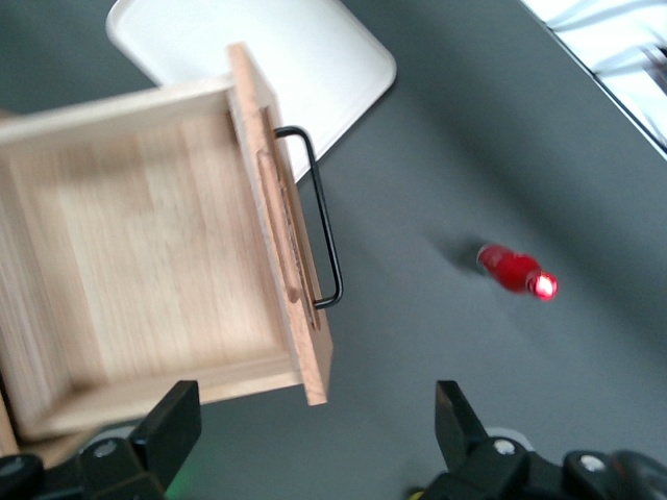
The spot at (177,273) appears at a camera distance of 43cm.
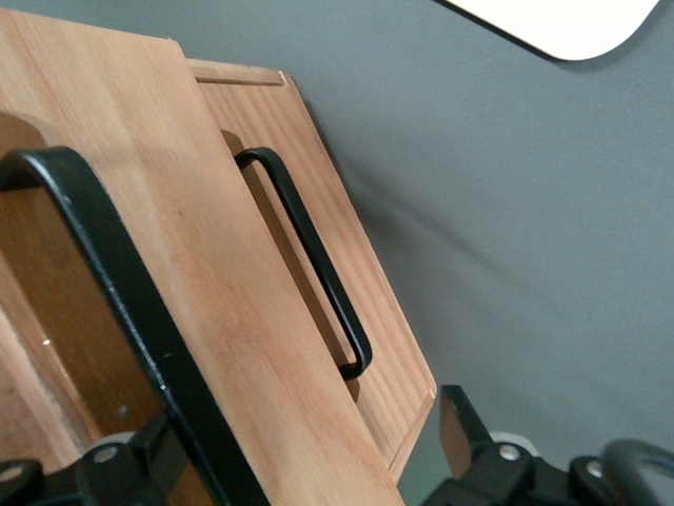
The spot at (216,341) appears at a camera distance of 16cm.
